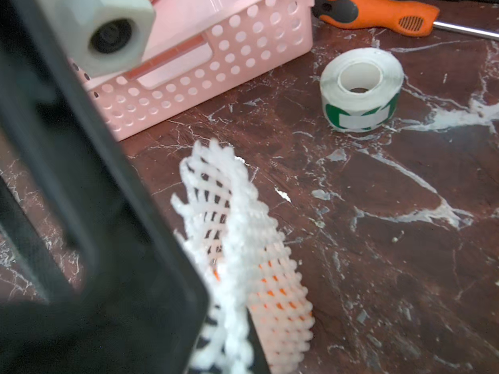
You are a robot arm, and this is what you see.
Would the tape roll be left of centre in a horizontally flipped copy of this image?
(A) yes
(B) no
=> (A)
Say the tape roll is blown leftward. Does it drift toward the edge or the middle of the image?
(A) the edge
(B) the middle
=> (B)
